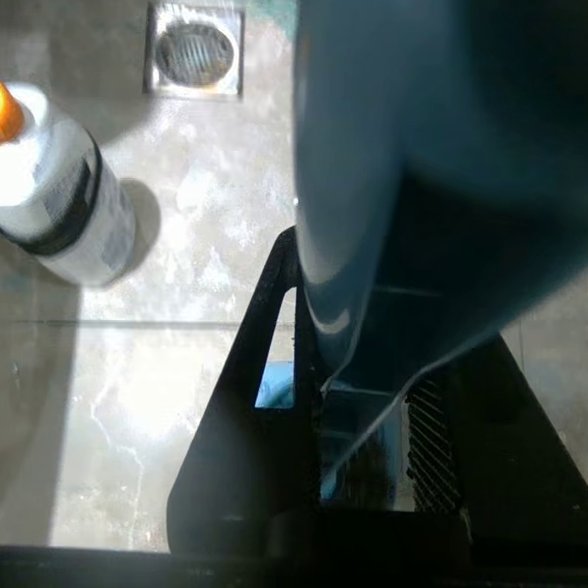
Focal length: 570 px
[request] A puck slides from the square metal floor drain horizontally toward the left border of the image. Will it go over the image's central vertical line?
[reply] no
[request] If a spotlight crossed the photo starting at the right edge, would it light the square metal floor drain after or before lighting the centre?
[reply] after
